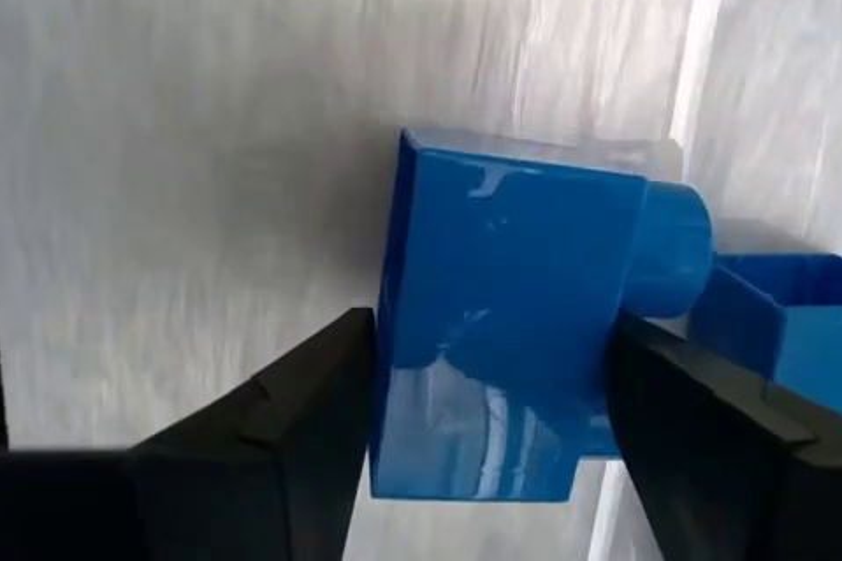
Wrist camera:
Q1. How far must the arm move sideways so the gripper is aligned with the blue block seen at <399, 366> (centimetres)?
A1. Left: 1.6 cm

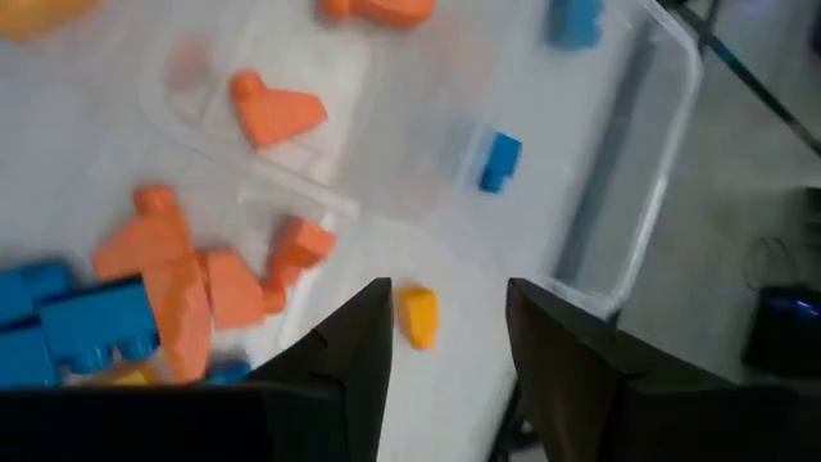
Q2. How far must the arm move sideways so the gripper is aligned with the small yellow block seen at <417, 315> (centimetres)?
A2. Left: 0.4 cm

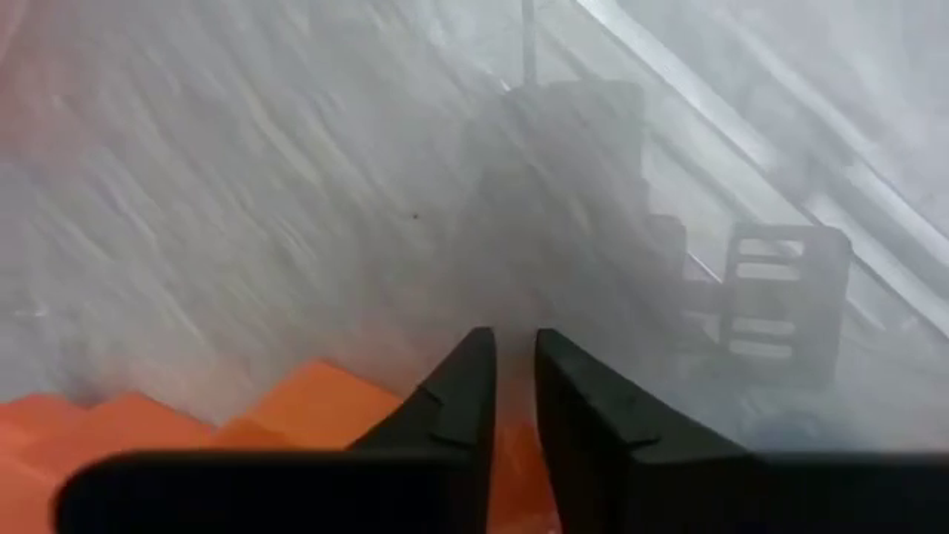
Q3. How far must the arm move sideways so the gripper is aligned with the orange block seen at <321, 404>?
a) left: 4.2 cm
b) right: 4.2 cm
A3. a

